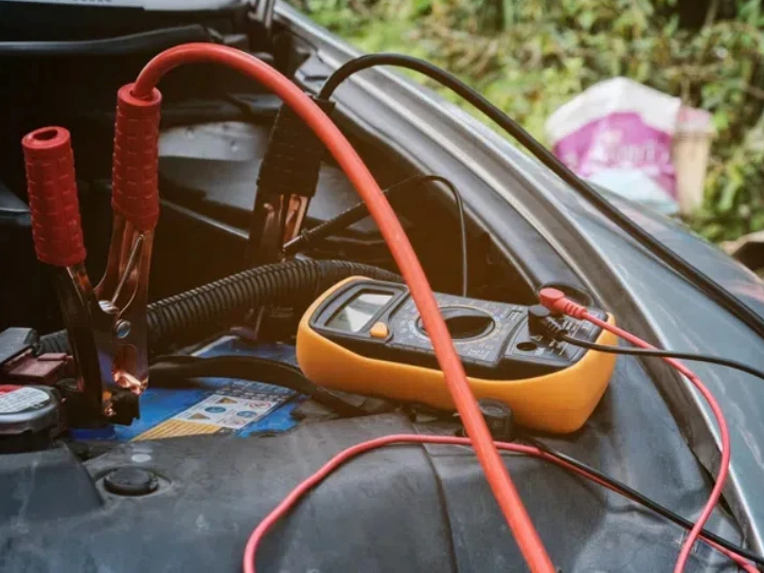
Input: Please tell me the depth of the black wire at (248, 374) as seen from the camera.
A) 89.5 centimetres B) 175.3 centimetres C) 45.7 centimetres
Output: A)
Input: Can you estimate how far the alligator clip at (127, 264) is from the corrugated black hose at (237, 300)?
A) 10.7 centimetres B) 5.9 centimetres
Output: A)
Input: Planning a pinch grasp on the alligator clip at (127, 264): how wide is it?
A) 10.1 centimetres B) 3.4 centimetres C) 5.8 centimetres D) 1.9 centimetres
Output: C)
Input: How wide is the red insulated clamp grip at (137, 158), so I know how far to open the claw?
A) 0.5 centimetres B) 2.3 centimetres C) 4.7 centimetres D) 1.1 centimetres
Output: B)
Input: Estimate the distance between the camera and the red insulated clamp grip at (137, 158).
A) 32.6 centimetres B) 111.4 centimetres C) 49.1 centimetres D) 74.0 centimetres
Output: D)
